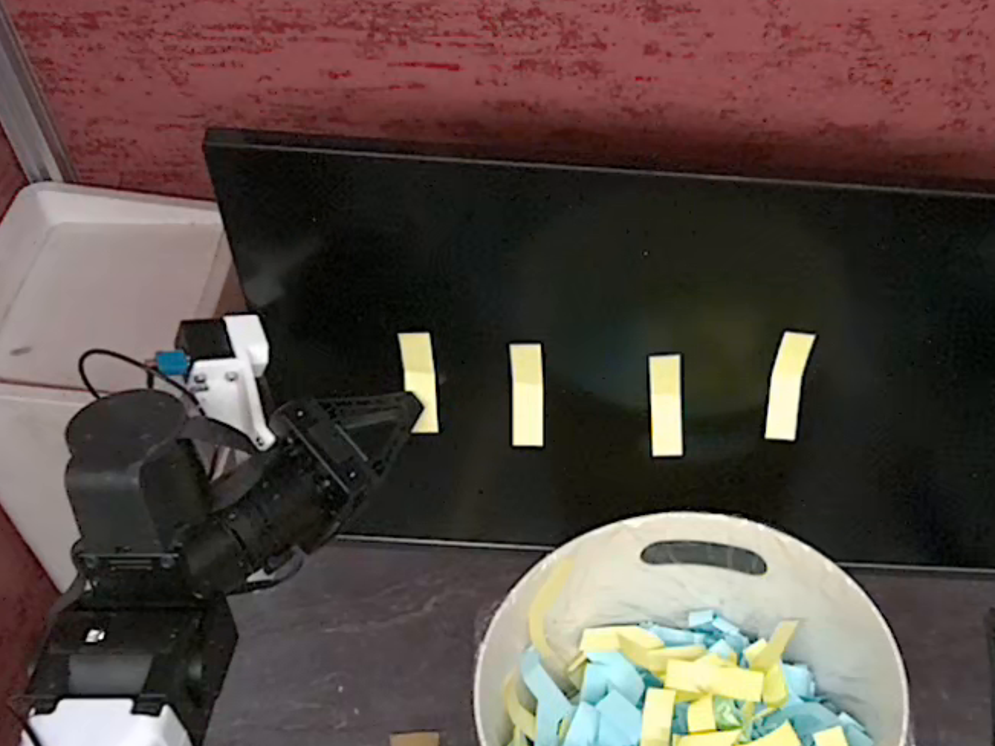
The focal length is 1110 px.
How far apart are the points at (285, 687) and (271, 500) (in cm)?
43.9
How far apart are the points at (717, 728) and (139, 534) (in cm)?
37.1
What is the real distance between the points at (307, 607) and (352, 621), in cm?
4.9
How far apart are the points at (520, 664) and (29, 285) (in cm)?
59.8
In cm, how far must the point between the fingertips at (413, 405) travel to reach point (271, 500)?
12.9
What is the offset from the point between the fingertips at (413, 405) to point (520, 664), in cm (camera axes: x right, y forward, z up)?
6.5, 3.7, -17.3
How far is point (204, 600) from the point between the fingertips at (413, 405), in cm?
20.2
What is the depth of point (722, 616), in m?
0.811
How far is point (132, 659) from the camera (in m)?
0.527
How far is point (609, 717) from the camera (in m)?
0.755
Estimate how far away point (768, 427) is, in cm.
71.3
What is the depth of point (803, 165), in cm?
102.7
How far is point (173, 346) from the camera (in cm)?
66.2
